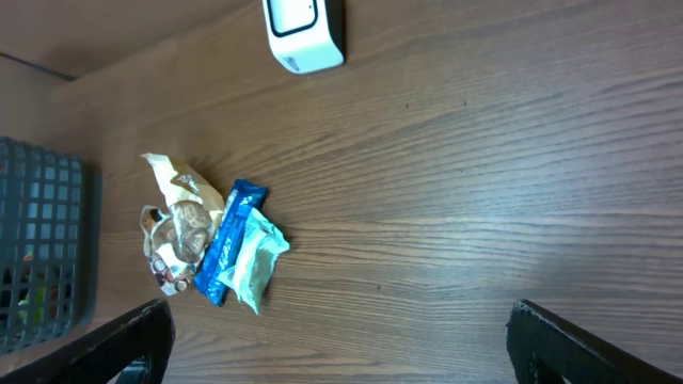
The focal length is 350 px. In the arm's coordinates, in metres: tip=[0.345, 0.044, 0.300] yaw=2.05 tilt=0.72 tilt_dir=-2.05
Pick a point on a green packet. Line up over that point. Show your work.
Green packet: at (245, 277)
Spot straight below the gripper: (471, 260)
Error right in the picture: about -0.269 m
Error up in the picture: about -0.028 m
Picture right, in the arm's axes = (cos(yaw), sin(yaw)) = (cos(2.05), sin(2.05)) = (-0.461, 0.887)
Picture up, in the arm's axes = (-sin(yaw), cos(yaw)) = (-0.887, -0.461)
Move = error right * picture right + error up * picture up = -0.269 * (-0.461, 0.887) + (-0.028) * (-0.887, -0.461) = (0.149, -0.226) m
Goal = tip + move = (0.345, 0.044) + (0.149, -0.226) = (0.494, -0.182) m
Length of the move = sqrt(0.149^2 + (-0.226)^2) = 0.271 m
Already lined up (within 0.02 m)? 0.271 >= 0.02, so no
